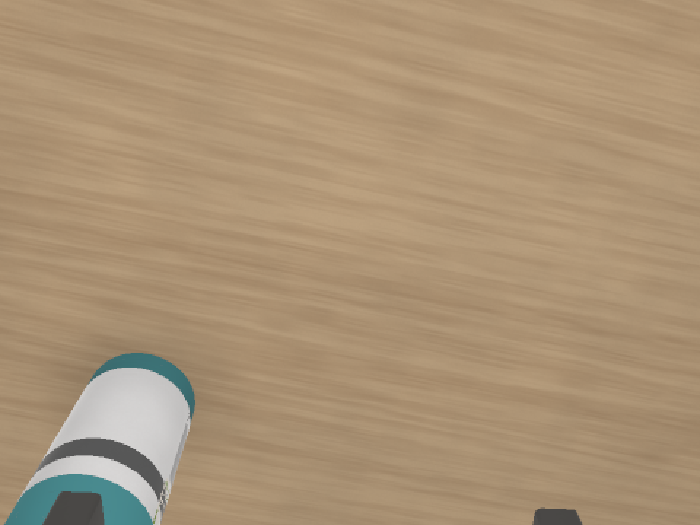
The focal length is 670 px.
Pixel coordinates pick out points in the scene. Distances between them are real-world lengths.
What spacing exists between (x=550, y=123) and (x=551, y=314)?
0.099 metres

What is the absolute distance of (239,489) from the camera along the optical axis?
38.5 centimetres

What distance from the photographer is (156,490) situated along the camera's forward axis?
0.281m

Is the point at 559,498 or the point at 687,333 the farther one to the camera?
the point at 559,498

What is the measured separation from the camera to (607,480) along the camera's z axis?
0.393 m

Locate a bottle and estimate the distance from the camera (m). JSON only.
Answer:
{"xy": [117, 444], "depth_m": 0.281}

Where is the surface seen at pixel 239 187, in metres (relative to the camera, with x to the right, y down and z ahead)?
(-0.053, -0.036, 0.319)

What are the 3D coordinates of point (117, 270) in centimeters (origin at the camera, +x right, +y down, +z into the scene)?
(-11.7, 0.4, 33.2)

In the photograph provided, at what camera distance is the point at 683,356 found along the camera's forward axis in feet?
1.195

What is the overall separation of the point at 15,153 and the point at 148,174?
62mm

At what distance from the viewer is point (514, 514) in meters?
0.400

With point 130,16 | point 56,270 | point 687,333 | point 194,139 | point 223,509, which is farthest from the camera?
point 223,509

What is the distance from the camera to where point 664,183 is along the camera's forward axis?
0.328 meters

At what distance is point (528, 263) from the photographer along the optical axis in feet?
1.117

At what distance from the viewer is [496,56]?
0.303 meters

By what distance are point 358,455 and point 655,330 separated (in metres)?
0.174

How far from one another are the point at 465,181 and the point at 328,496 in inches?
7.83

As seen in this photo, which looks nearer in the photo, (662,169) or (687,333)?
(662,169)
